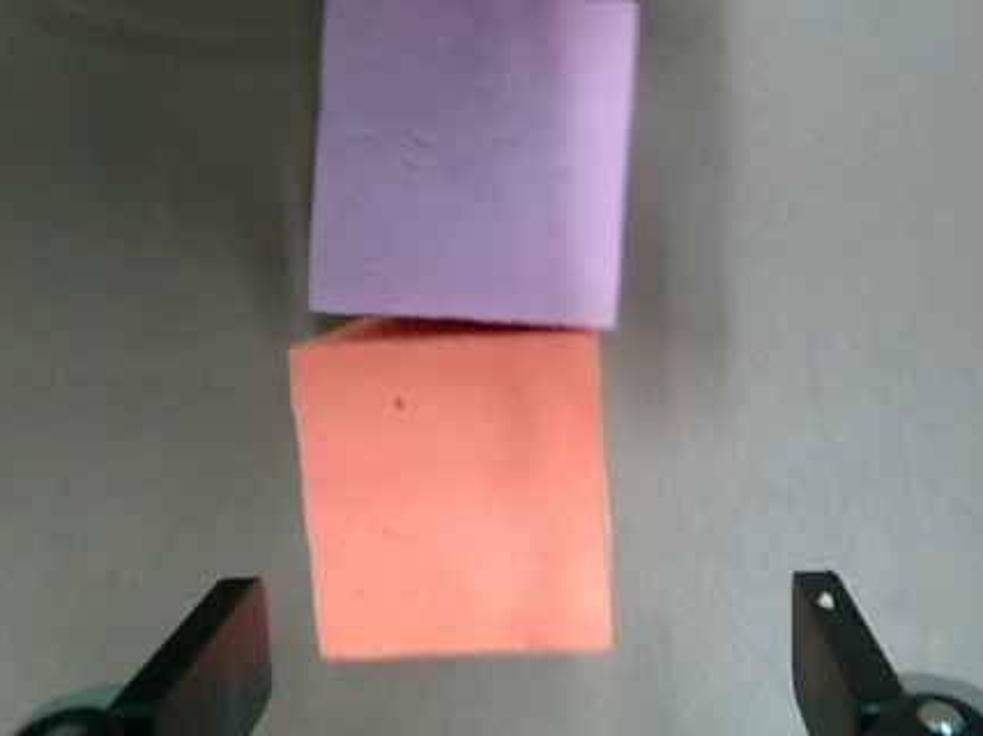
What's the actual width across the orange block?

57 millimetres

